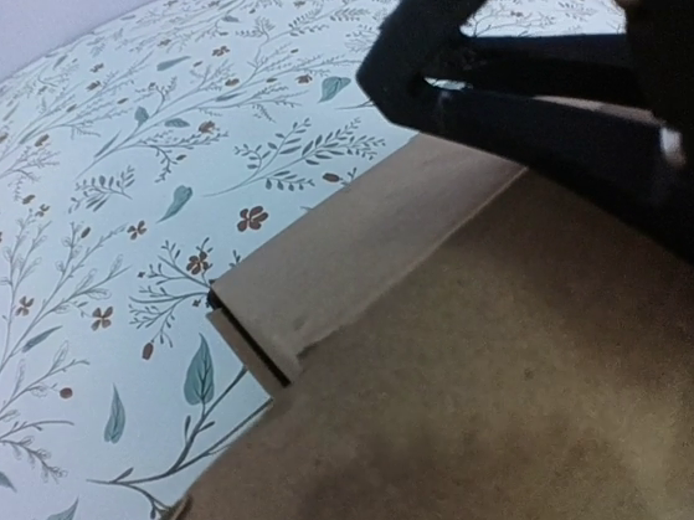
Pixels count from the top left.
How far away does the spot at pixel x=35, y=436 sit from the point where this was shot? 15.4 cm
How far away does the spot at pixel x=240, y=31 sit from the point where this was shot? 34.2 cm
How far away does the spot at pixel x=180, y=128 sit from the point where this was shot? 26.5 cm
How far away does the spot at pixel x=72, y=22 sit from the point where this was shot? 39.7 cm
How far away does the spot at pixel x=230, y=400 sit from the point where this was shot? 16.2 cm
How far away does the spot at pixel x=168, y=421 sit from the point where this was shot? 15.8 cm
